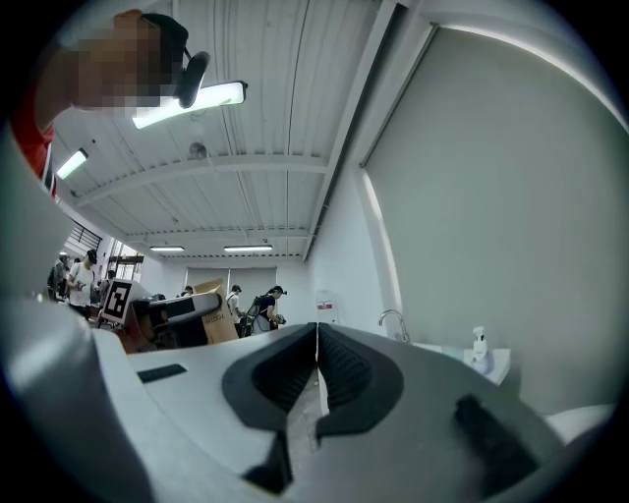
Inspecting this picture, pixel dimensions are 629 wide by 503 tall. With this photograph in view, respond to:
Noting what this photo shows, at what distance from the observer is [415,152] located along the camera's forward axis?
81.8 centimetres

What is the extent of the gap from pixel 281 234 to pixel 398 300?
2.842m

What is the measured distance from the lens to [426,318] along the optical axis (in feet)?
2.519

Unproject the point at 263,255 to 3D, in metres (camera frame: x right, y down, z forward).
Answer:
(-1.839, 0.194, 4.969)

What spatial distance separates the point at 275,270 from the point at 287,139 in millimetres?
4199

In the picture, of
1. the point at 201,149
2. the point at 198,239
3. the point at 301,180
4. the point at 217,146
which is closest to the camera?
the point at 201,149

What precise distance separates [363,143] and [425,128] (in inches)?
27.98

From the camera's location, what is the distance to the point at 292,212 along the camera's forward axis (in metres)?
2.865

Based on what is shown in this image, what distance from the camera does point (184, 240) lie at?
2.919 meters

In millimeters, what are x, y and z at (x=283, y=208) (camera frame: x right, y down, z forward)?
(-635, -791, 2723)

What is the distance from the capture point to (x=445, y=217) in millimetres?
664

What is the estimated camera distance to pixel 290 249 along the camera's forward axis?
456.0cm

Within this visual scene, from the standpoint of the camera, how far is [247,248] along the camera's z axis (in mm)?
3290

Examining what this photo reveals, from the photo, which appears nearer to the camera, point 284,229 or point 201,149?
point 201,149

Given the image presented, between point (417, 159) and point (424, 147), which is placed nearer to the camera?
point (424, 147)

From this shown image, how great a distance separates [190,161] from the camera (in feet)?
4.621

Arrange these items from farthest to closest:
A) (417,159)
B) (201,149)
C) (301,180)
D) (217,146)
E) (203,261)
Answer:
(203,261), (301,180), (217,146), (201,149), (417,159)

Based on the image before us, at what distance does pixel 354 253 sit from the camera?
148.4 centimetres

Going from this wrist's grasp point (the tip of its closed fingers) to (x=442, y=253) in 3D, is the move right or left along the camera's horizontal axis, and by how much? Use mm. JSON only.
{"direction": "right", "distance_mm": 716}

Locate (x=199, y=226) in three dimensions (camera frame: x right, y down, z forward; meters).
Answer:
(-2.729, -0.554, 2.886)

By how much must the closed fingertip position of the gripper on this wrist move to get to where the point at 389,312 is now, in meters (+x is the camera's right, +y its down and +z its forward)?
(0.411, 0.296, 0.636)

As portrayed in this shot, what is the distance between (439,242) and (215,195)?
2958 mm

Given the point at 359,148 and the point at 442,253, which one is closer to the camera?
the point at 442,253

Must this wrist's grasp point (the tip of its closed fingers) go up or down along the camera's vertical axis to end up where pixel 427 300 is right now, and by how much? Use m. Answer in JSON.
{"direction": "down", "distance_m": 0.259}

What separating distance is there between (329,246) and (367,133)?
5.344ft

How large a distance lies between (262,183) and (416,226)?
6.927ft

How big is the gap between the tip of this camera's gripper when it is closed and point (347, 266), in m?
1.614
